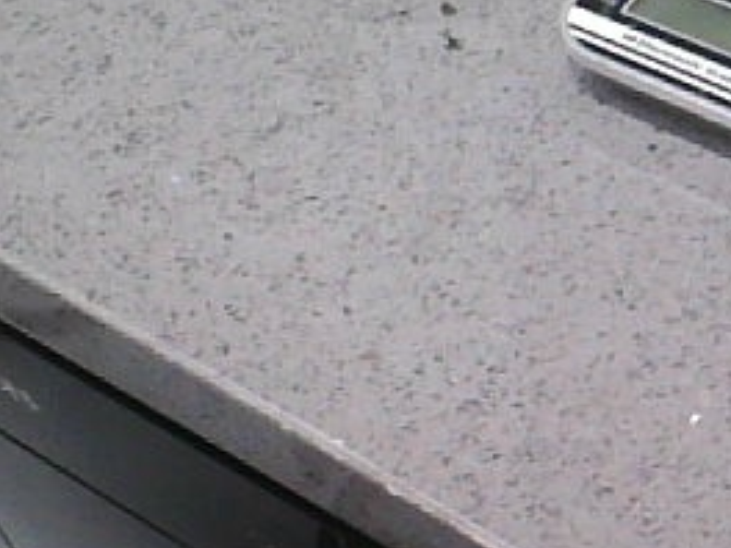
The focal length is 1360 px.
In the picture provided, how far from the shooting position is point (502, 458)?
0.36m

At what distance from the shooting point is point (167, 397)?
409 millimetres

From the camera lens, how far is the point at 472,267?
1.303 ft

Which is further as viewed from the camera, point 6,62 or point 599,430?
point 6,62

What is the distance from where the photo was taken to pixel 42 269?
414 millimetres

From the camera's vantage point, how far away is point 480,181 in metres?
0.42

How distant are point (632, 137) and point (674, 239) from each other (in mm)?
44

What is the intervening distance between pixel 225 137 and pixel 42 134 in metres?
0.06

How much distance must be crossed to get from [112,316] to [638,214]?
15.5 centimetres

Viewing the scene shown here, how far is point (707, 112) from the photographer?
40.1 centimetres

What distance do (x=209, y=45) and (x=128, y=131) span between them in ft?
0.14

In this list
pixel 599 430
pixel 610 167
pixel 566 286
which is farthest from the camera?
pixel 610 167

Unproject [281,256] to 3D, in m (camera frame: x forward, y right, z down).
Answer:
(0.407, -0.024, -0.005)

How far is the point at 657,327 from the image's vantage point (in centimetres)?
37.7

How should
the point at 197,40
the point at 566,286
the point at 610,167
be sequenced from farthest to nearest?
the point at 197,40 > the point at 610,167 > the point at 566,286

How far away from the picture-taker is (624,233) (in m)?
0.40

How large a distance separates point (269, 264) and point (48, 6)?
142mm

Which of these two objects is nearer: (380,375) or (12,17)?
(380,375)

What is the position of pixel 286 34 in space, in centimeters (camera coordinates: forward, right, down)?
(46.9, -2.6, -8.0)

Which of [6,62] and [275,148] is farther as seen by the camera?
[6,62]

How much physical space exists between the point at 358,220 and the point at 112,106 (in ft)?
0.31

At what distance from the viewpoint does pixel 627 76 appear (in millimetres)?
414

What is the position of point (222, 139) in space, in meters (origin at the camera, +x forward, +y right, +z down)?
(0.440, -0.044, -0.042)
